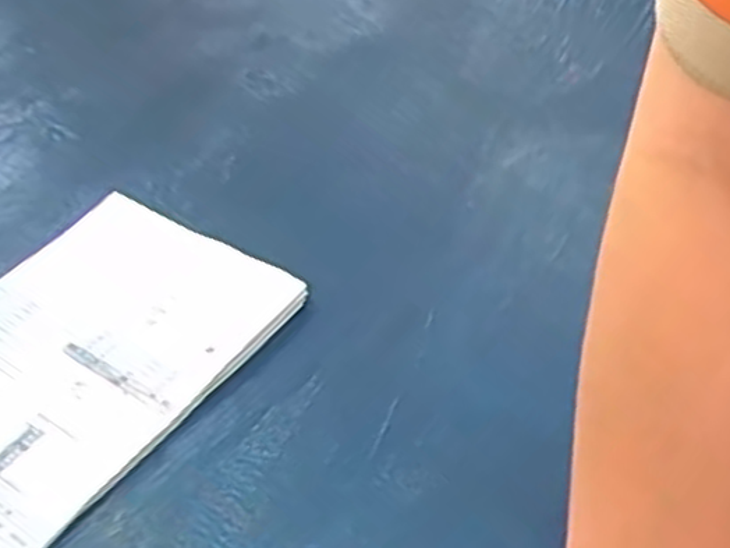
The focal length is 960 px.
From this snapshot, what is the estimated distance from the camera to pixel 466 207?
2.404 ft

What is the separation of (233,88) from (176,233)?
0.667ft

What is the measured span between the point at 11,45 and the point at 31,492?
53.3 centimetres

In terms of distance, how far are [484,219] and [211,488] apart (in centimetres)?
28.2

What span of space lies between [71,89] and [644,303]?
761 millimetres

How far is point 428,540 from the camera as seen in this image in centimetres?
53.9

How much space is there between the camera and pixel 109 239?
750 millimetres

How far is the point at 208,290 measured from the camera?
69.3 cm

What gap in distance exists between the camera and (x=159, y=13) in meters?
1.02

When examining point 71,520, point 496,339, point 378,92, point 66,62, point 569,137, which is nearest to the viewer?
point 71,520

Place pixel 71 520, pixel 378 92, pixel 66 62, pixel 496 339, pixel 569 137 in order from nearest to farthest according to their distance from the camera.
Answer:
1. pixel 71 520
2. pixel 496 339
3. pixel 569 137
4. pixel 378 92
5. pixel 66 62

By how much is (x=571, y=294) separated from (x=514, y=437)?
11.8 cm

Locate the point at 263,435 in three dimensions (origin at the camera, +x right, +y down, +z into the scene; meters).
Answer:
(-0.062, 0.102, 0.609)

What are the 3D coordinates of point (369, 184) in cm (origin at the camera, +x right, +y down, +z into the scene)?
(0.5, -7.1, 77.0)

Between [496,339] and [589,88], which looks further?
[589,88]

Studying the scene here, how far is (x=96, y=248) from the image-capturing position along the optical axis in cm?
74.5

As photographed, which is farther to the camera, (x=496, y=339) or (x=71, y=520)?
(x=496, y=339)

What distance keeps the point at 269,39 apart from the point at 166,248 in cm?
32.2

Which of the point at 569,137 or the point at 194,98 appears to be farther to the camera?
the point at 194,98

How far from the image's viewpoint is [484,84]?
32.75 inches

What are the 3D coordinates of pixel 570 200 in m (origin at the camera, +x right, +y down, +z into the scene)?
(0.154, -0.055, 0.705)

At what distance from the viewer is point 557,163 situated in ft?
2.42

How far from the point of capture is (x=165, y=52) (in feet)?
3.17
